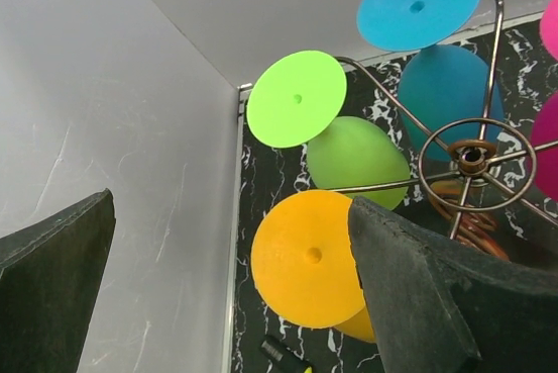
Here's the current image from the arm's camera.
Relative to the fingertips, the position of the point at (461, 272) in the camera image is lower.
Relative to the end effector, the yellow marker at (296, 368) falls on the right.
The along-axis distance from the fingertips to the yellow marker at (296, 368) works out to 3.3 cm.
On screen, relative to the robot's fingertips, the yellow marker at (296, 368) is lower.
